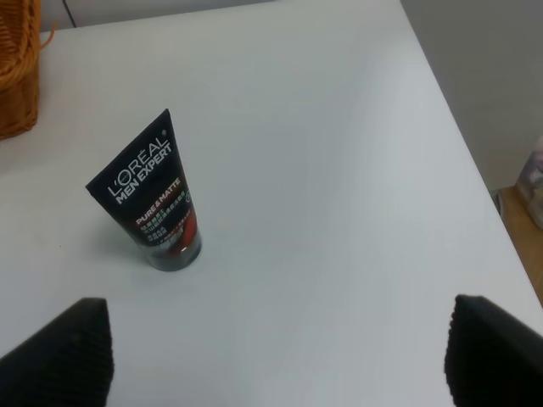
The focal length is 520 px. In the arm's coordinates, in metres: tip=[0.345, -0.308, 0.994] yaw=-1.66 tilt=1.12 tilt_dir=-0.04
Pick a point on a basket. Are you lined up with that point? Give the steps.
Basket: pixel (18, 89)
Where the gripper would land, going straight down: below the image
Gap right in the image: about -0.239 m
Gap up in the image: about 0.338 m
Image right, in the arm's axes = (cos(yaw), sin(yaw)) = (cos(-1.66), sin(-1.66)) = (-0.089, -0.996)
Image up, in the arm's axes = (-sin(yaw), cos(yaw)) = (0.996, -0.089)
Move = gap right * image right + gap up * image up = -0.239 * (-0.089, -0.996) + 0.338 * (0.996, -0.089) = (0.358, 0.208) m
Goal = tip + move = (0.345, -0.308) + (0.358, 0.208) = (0.703, -0.100) m
Length of the move = sqrt(0.358^2 + 0.208^2) = 0.414 m
Lined up (within 0.02 m)? 0.414 >= 0.02, so no
